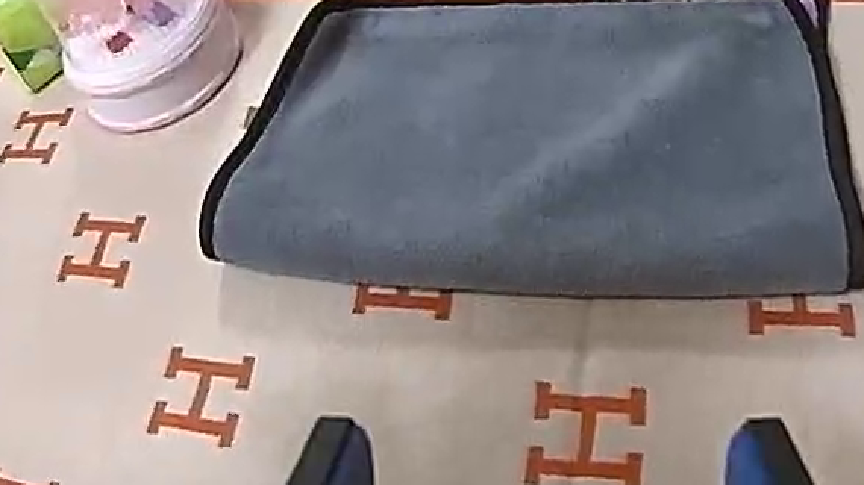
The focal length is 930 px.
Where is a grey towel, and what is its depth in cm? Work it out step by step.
Location: (649, 144)
Edges: (223, 165), (844, 130)
Span in the image = √((844 - 223)² + (165 - 130)²) = 622 px
Physical span ≈ 29.9 cm
Distance from the camera = focal length × physical span / span in the image = 930 × 29.9 / 622 = 44.7 cm
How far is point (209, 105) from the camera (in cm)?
50.6
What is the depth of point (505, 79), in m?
0.473
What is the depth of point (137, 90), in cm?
47.6
